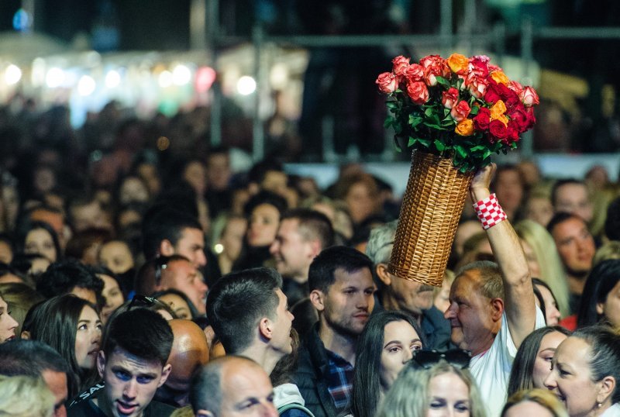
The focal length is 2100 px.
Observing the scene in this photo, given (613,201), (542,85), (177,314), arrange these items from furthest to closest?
(542,85) → (613,201) → (177,314)

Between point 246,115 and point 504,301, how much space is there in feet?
81.4

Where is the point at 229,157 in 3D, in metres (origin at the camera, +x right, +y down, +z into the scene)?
(-0.96, -0.60, 24.84)

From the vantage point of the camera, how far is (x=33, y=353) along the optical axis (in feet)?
30.1

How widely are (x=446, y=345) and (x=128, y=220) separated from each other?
7.68m

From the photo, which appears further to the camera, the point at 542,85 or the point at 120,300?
the point at 542,85

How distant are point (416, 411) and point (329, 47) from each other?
1982 centimetres

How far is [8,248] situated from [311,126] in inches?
520

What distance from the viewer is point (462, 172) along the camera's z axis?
10.5m

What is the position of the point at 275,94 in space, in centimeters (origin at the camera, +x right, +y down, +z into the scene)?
(-67, -221, 4092)

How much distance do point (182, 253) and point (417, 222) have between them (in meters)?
4.77

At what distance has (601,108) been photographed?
27.0m

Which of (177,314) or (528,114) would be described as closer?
(528,114)

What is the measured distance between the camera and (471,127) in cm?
1021

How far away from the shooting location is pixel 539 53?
1054 inches

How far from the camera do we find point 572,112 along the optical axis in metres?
27.3

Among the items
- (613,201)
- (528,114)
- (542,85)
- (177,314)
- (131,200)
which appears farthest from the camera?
(542,85)

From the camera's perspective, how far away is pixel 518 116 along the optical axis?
1038 cm

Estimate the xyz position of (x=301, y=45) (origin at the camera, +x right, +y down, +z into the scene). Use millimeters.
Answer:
(-100, -2015, 25954)

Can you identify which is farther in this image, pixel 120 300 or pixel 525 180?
pixel 525 180

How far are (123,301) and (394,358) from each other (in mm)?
3925

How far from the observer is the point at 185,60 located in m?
52.9

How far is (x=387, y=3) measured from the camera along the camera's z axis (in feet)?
92.0
